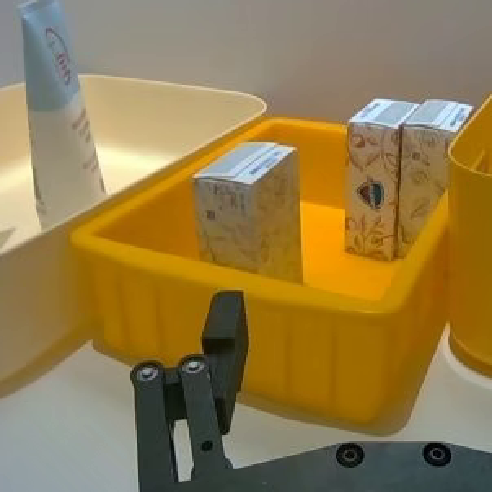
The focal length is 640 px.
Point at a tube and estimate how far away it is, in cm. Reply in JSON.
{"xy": [65, 165], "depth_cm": 42.1}
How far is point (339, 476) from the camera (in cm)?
11.4
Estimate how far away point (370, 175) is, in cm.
43.0
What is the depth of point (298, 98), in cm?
55.4
